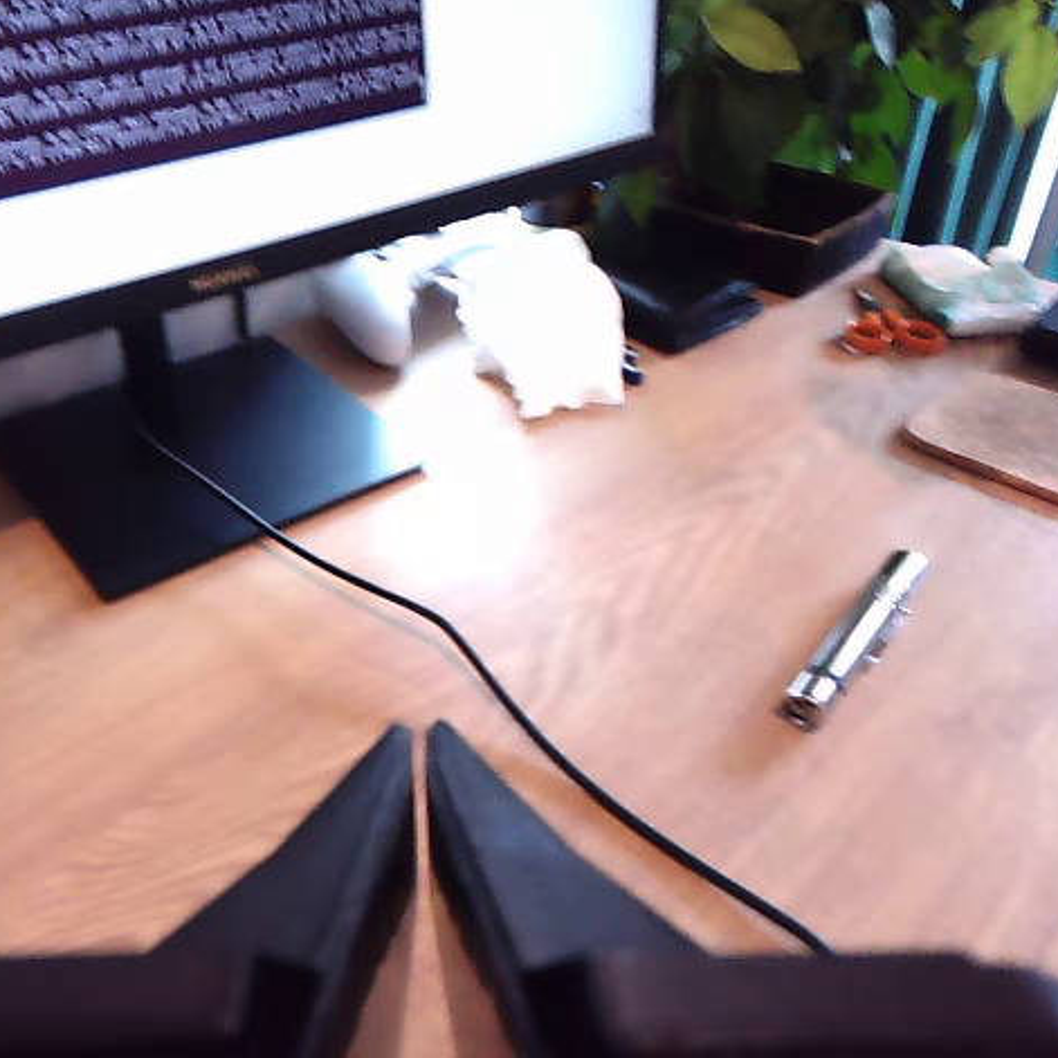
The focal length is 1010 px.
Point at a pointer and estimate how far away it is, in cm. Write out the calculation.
Position in the image: (859, 636)
Edges: (836, 622), (880, 657)
Apparent size = sqrt((880 - 836)^2 + (657 - 622)^2) = 56 px
Real size: about 2.3 cm
Depth = focal length * real size / apparent size = 1010 * 2.3 / 56 = 41.5 cm
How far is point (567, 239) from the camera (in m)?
0.615
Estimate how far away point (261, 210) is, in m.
0.443
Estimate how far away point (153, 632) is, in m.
0.436
